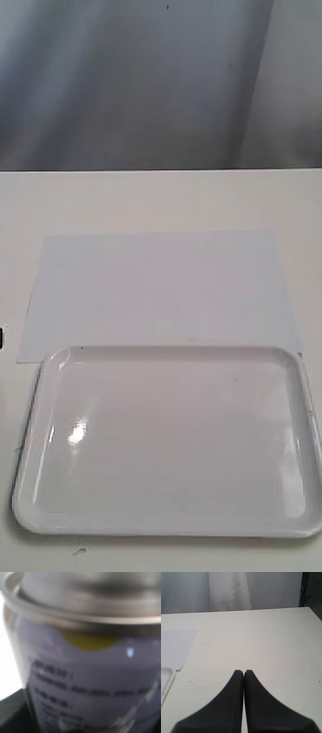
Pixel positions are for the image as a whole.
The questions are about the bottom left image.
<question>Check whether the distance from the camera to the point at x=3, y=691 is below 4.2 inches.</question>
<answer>No</answer>
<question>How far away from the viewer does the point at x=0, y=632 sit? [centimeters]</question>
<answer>I'd estimate 28.4 centimeters.</answer>
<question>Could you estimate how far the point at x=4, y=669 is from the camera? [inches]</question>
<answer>Roughly 8.8 inches.</answer>
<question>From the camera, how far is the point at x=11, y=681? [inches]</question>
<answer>I'd say 8.3 inches.</answer>
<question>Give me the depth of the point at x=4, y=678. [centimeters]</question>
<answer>Roughly 21.2 centimeters.</answer>
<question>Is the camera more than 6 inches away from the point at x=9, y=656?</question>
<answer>Yes</answer>
